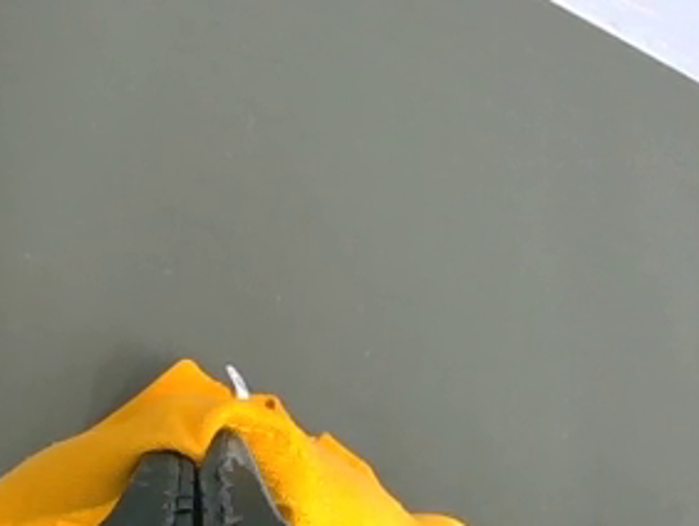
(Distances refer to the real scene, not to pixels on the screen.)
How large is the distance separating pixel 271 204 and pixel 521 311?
6.46 inches

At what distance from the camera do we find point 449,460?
49.3 centimetres

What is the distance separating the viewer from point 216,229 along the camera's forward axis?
451 millimetres

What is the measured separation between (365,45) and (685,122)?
268 millimetres

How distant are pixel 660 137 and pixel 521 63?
0.12 meters

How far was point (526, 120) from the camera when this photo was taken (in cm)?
60.6

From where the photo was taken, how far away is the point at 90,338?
0.40 m

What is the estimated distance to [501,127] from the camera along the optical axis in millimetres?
592

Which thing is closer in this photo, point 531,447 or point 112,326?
point 112,326

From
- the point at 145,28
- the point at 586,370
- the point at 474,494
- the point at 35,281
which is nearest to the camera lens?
the point at 35,281

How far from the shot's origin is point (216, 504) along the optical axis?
0.11 meters

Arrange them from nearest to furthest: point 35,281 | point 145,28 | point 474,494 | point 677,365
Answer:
point 35,281 < point 145,28 < point 474,494 < point 677,365

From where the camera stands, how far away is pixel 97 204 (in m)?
0.42

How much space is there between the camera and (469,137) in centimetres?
57.3

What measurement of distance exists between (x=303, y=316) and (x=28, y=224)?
0.14 metres

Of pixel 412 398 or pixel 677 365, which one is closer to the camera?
pixel 412 398

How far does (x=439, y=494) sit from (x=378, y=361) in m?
0.07

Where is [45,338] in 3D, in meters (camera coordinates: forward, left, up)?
(0.385, 0.125, -0.031)

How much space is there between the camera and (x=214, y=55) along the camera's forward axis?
48.2 centimetres

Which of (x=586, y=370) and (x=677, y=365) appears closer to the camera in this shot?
(x=586, y=370)

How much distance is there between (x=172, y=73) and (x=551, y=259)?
24.8cm

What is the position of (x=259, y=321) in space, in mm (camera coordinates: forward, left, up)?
(450, 43, -27)

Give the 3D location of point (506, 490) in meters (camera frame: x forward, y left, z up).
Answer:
(0.509, -0.080, -0.117)
